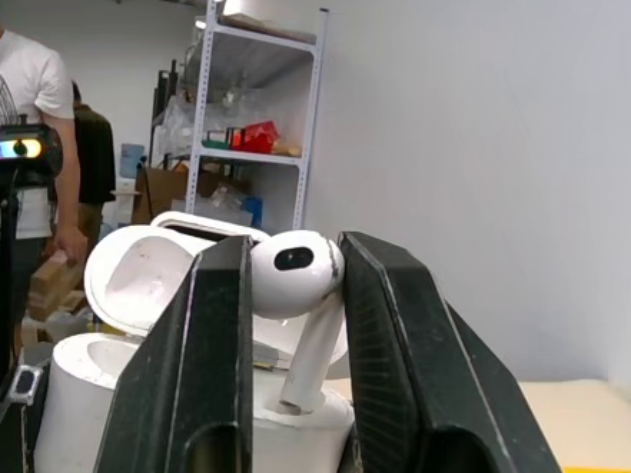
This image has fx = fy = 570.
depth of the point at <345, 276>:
98 mm
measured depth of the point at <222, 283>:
74 mm
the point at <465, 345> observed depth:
68 mm
